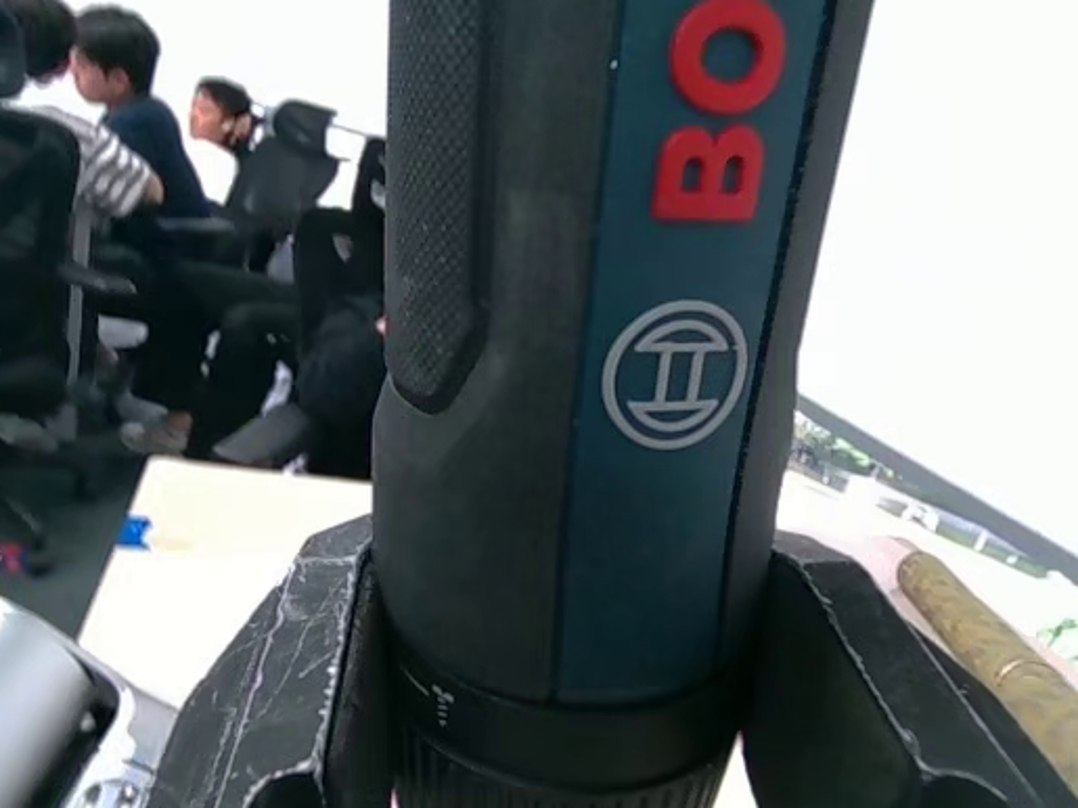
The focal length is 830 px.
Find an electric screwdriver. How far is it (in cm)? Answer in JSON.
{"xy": [618, 122], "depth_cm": 5.5}
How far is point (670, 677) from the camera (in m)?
0.07
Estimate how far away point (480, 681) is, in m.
0.07
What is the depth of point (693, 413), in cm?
6.3
